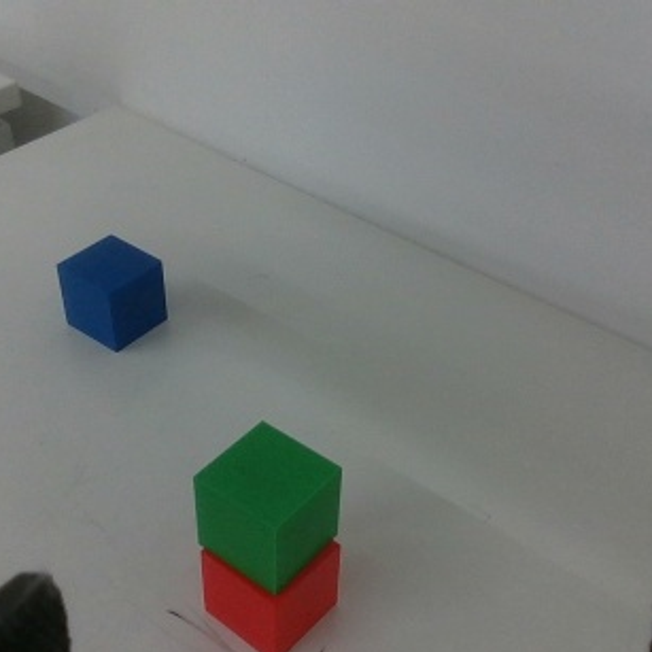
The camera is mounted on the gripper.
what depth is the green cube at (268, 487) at The depth is 44.2 centimeters.
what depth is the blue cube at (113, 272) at The depth is 64.4 centimeters.
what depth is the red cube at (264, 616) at The depth is 47.7 centimeters.
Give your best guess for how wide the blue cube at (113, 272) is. Probably around 7.6 centimeters.
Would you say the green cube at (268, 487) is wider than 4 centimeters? Yes.
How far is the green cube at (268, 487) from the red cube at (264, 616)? Close to 7.6 centimeters.
